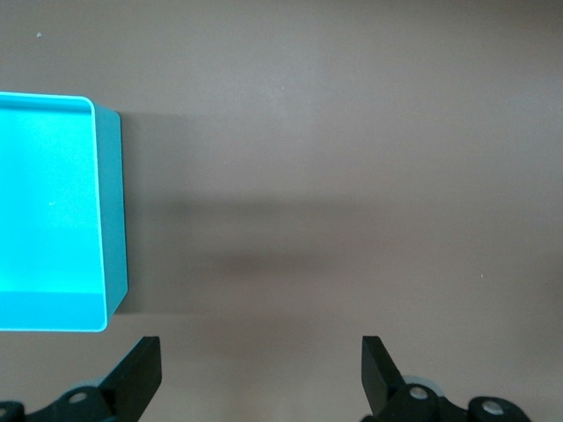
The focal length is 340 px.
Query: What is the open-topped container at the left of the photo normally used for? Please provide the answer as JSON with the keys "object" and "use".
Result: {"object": "open-topped container", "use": "holding or storing items"}
Query: between pixel (481, 327) and pixel (540, 31) which is further from camera
Result: pixel (481, 327)
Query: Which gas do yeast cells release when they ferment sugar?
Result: Yeast cells release carbon dioxide when they ferment sugar.
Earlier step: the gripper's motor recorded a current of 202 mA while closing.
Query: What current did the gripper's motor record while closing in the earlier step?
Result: The gripper's motor recorded a current of 202 mA.
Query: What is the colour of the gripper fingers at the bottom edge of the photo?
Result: Black.
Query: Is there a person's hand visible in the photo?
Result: No, there is not.
Query: Measure how far pixel (510, 113) and the bin at (113, 221) are from each other. [cm] A rough figure will do.
Result: 64
